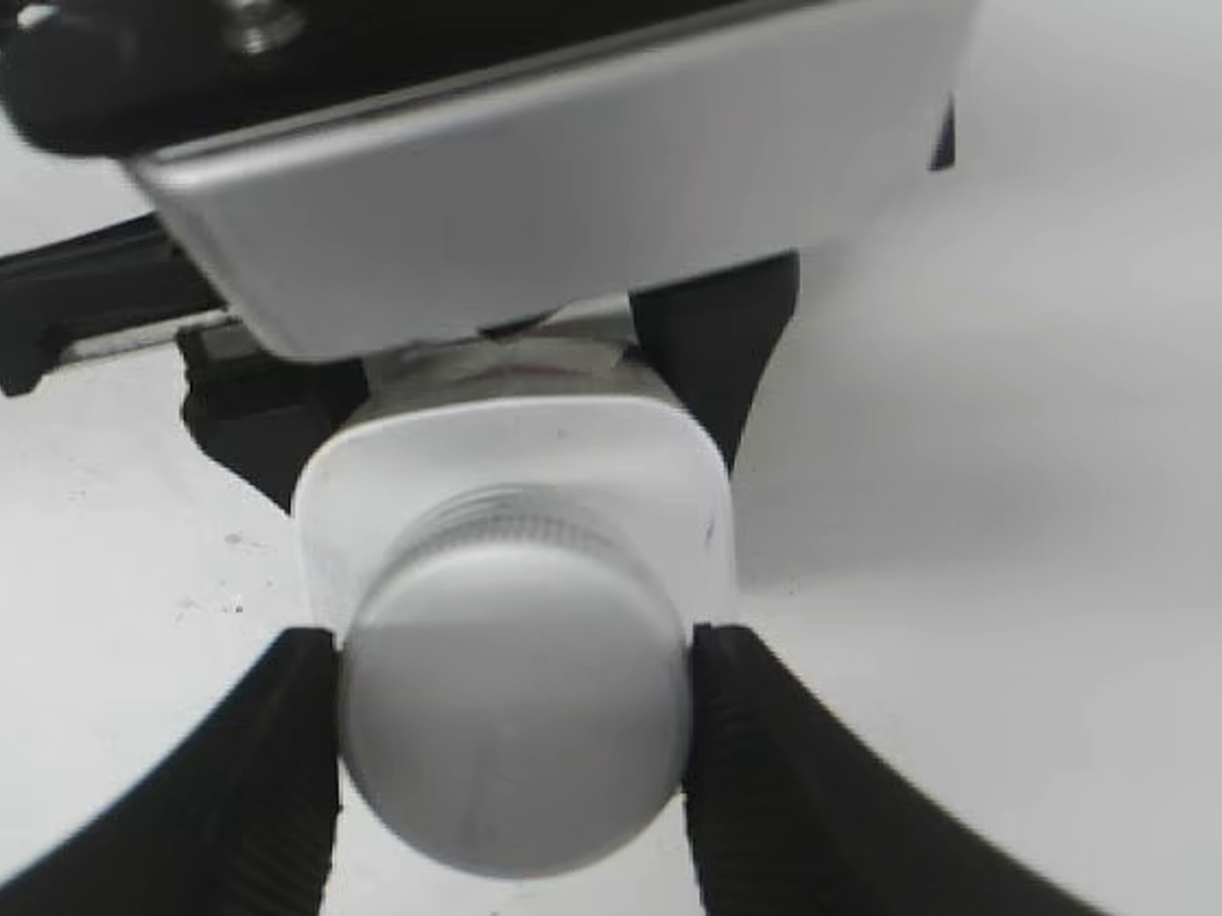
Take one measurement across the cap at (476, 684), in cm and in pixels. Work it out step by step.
True span ≈ 3.5 cm
Endpoints: (344, 684), (687, 684)
Apparent span = 687 − 344 = 343 px
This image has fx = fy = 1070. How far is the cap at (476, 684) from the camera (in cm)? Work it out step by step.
Distance from the camera = focal length × true span ÷ apparent span = 1070 × 3.5 ÷ 343 = 10.9 cm
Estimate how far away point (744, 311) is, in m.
0.167
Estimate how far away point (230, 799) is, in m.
0.083
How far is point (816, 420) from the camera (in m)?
0.233
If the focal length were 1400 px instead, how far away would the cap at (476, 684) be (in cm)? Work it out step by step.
Distance from the camera = focal length × true span ÷ apparent span = 1400 × 3.5 ÷ 343 = 14.3 cm
